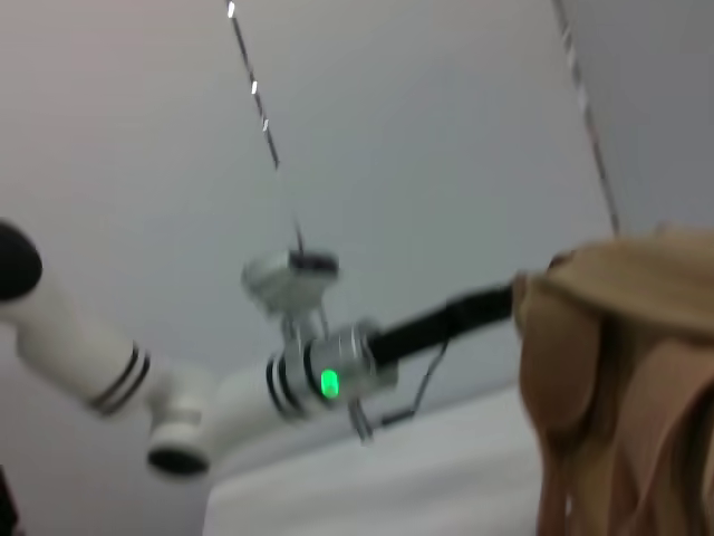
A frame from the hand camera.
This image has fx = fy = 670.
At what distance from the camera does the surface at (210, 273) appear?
~83.7 cm
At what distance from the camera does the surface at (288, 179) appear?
~84.2 cm
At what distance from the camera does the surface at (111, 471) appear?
~84.1 cm
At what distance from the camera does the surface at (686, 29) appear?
~71.3 cm
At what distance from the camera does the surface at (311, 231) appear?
~85.2 cm
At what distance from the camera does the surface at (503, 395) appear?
~84.5 cm
